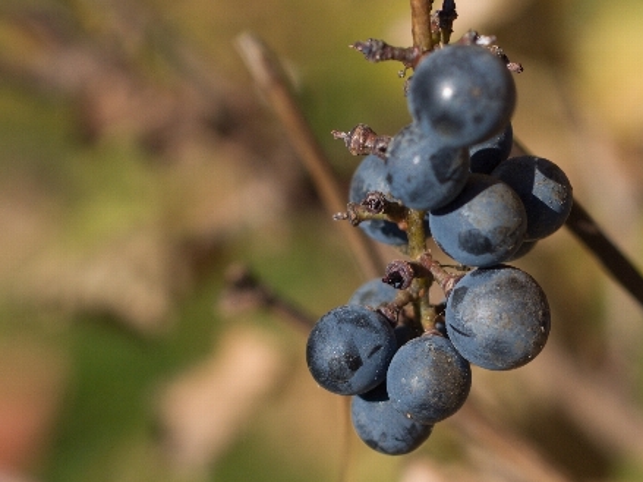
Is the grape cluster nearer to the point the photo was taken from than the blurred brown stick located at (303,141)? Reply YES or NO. YES
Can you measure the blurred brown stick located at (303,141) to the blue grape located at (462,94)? 89 millimeters
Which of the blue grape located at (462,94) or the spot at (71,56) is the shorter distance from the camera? the blue grape located at (462,94)
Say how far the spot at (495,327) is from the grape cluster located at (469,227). 12 millimeters
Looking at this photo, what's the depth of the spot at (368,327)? 220 millimeters
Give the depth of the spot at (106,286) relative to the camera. 412 millimeters
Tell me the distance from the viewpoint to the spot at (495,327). 213 millimeters
